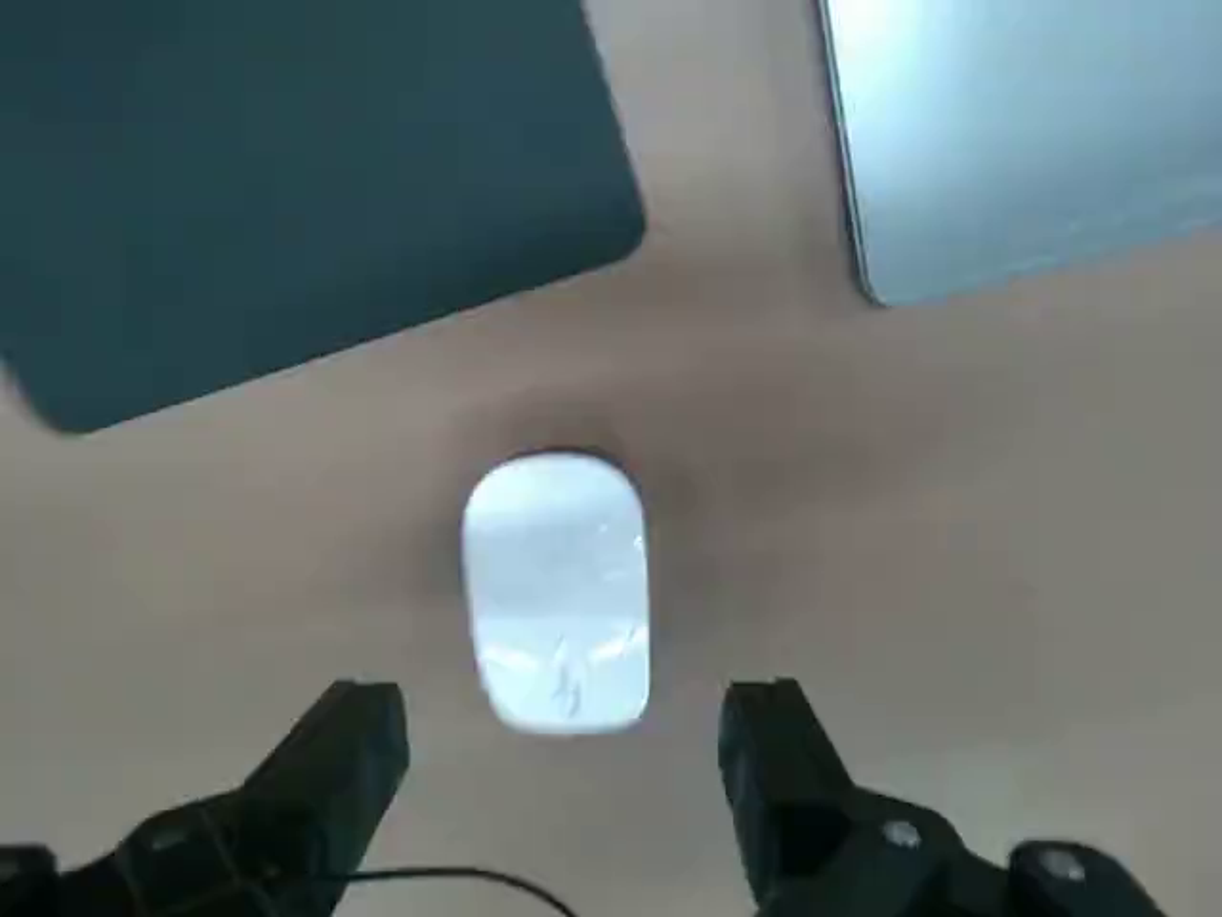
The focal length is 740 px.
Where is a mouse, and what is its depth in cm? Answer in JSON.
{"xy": [554, 520], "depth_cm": 22.9}
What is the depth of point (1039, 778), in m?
0.292
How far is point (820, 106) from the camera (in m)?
0.196
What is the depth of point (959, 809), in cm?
30.0
